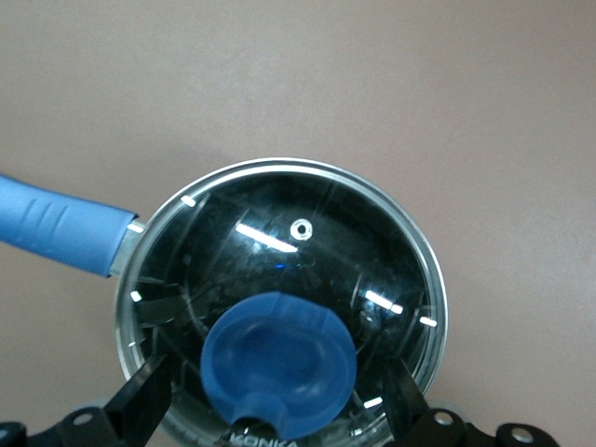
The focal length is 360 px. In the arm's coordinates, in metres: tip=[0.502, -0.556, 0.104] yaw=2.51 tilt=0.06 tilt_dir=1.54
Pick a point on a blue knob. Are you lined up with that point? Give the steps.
Blue knob: pixel (279, 363)
Going straight down, the gripper lands at: (278, 364)
Error right in the image ≈ 0.002 m
Error up in the image ≈ 0.008 m
Image right, in the arm's axes = (cos(yaw), sin(yaw)) = (cos(2.51), sin(2.51)) = (-0.807, 0.590)
Image up, in the arm's axes = (-sin(yaw), cos(yaw)) = (-0.590, -0.807)
Move = error right × image right + error up × image up = 0.002 × (-0.807, 0.590) + 0.008 × (-0.590, -0.807) = (-0.006, -0.005) m
Goal = tip + move = (0.502, -0.556) + (-0.006, -0.005) = (0.496, -0.561) m
Distance to move = √((-0.006)² + (-0.005)²) = 0.008 m
Lined up (within 0.02 m)? 0.008 < 0.02, so yes
